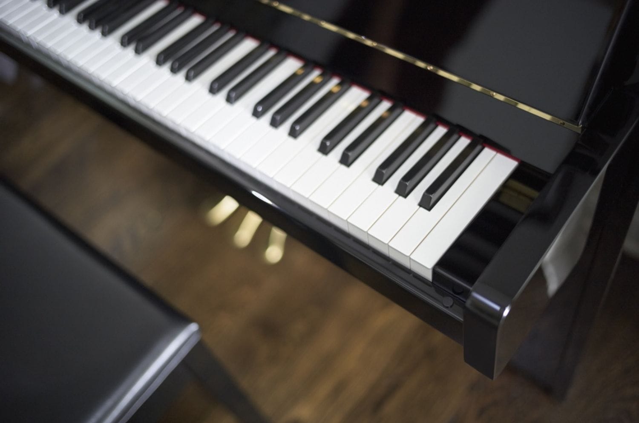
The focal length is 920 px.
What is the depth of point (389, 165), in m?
0.852
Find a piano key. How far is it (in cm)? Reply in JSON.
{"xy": [460, 215], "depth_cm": 80.8}
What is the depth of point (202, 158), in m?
0.936
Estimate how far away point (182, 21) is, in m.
1.063
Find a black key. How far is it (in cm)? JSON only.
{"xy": [427, 163], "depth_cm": 84.8}
